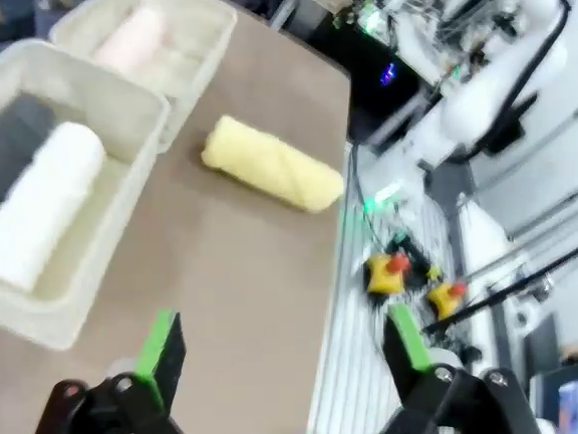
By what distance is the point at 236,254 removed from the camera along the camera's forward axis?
502 millimetres

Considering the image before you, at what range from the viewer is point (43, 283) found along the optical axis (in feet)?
1.100

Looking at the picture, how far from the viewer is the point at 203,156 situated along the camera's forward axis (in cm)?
52.2

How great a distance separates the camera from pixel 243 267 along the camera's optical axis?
1.632 ft

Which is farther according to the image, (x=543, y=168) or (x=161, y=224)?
(x=543, y=168)

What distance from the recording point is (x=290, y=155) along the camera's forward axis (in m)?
0.551

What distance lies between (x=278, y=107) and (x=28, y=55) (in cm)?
48.7

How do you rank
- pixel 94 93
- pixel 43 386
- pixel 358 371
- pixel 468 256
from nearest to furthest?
pixel 43 386, pixel 94 93, pixel 358 371, pixel 468 256

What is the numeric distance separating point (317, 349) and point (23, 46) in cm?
55.8

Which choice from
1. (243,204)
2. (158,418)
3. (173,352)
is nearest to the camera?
(158,418)

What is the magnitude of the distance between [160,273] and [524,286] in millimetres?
674

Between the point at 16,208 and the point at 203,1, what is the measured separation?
48.8 cm

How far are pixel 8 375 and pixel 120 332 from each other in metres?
0.143

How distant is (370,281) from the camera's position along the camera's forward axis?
2.617ft

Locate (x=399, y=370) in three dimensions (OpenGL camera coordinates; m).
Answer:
(0.039, -0.053, -0.115)

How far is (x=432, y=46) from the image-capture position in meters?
2.154

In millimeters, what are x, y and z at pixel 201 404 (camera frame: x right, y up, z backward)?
(-100, -216, -373)

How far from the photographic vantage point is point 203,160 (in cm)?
53.0

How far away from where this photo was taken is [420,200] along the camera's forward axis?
0.993 m

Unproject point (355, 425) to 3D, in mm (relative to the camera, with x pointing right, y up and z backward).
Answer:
(133, -407, -624)

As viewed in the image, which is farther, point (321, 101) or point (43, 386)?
point (321, 101)

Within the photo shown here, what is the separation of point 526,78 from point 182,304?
2.575ft

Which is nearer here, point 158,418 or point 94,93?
point 158,418
